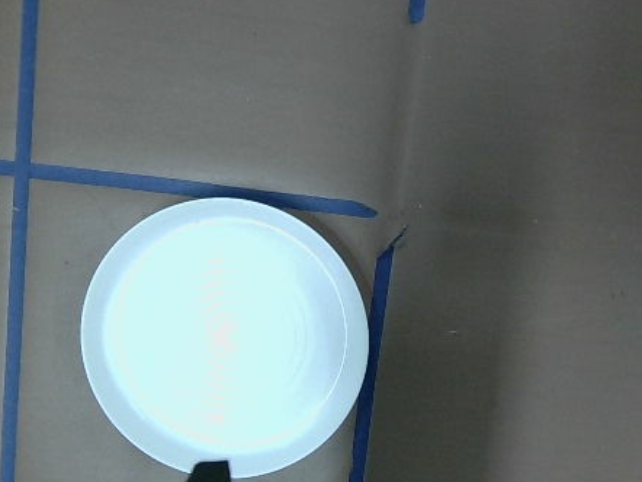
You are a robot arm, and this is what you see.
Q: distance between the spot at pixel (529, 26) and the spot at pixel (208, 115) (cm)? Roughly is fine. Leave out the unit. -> 21
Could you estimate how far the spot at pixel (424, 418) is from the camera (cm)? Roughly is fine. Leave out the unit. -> 45
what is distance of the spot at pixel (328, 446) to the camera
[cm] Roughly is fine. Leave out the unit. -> 45
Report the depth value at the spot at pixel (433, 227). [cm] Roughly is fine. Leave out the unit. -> 43
